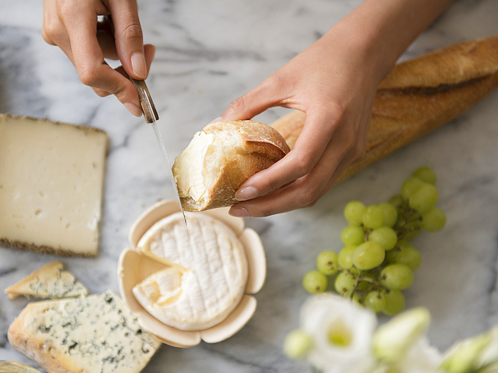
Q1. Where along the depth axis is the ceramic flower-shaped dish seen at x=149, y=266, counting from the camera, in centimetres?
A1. 44.6 centimetres

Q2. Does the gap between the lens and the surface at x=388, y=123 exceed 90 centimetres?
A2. no

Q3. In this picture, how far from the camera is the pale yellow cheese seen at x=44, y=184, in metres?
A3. 0.455 metres

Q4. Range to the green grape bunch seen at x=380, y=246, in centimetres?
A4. 41.2 centimetres

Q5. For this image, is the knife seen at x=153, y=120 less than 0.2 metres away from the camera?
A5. no

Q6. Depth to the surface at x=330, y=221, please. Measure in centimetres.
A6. 47.1 centimetres

